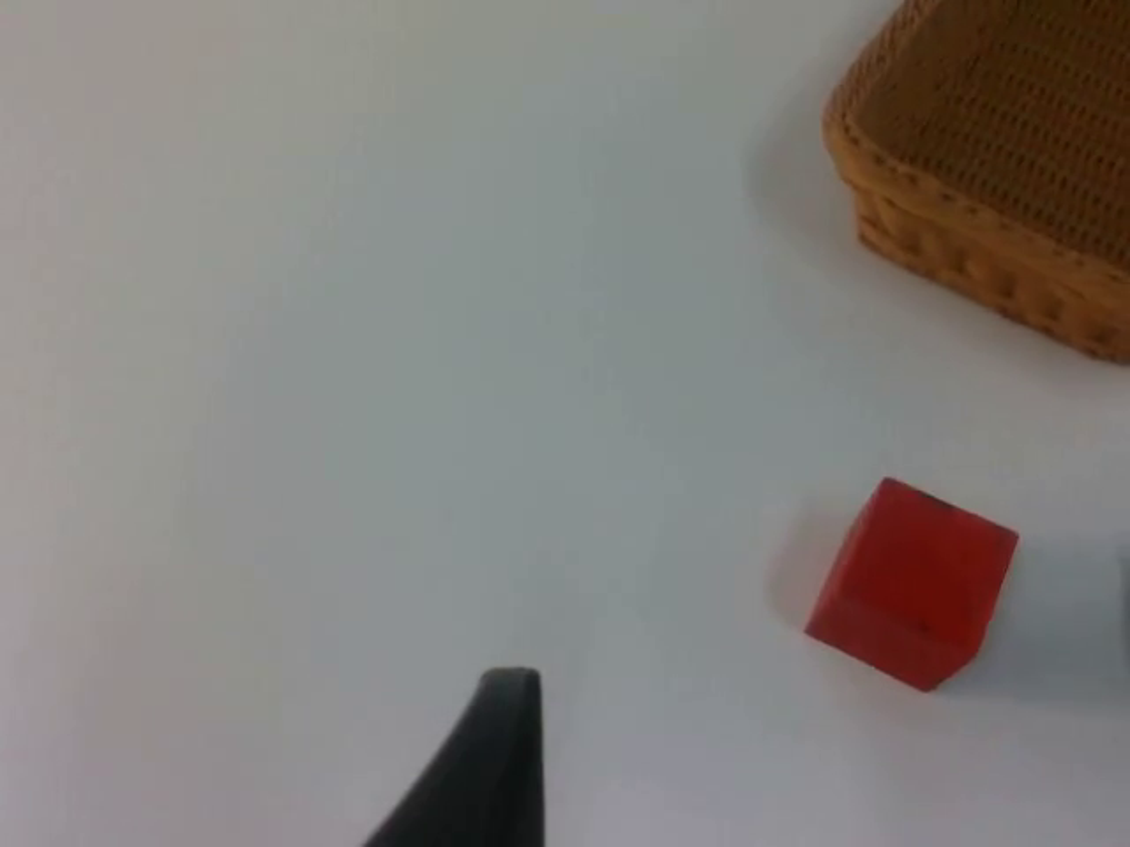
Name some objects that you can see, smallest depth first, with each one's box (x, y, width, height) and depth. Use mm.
1. red cube: [807, 478, 212, 212]; 361 mm
2. brown wicker basket: [825, 0, 305, 362]; 508 mm

